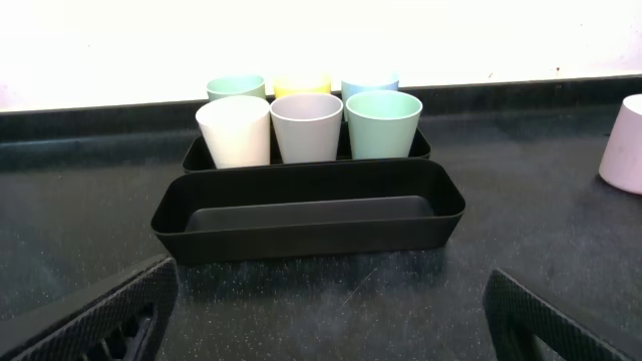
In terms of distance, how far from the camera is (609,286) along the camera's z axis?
9.69 inches

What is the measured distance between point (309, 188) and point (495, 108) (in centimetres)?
38.0

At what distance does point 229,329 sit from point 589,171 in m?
0.414

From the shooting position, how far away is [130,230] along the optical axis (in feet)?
1.089

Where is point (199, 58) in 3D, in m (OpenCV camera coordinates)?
(-0.172, -0.183, 0.484)

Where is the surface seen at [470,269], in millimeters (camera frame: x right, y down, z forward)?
(129, 72, 266)

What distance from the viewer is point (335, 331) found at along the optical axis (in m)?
0.229

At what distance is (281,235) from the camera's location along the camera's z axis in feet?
0.865

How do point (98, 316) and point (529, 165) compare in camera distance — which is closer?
point (98, 316)

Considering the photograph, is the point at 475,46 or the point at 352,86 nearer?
the point at 352,86

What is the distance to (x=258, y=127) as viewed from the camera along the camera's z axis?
337mm

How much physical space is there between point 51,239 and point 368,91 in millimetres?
379

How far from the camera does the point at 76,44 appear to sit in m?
0.461

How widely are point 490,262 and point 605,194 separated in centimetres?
17.5

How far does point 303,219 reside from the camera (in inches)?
12.89

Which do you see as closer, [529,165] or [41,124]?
[529,165]

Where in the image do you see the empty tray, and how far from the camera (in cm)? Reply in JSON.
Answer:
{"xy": [306, 215], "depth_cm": 33.3}

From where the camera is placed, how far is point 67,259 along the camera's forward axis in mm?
302
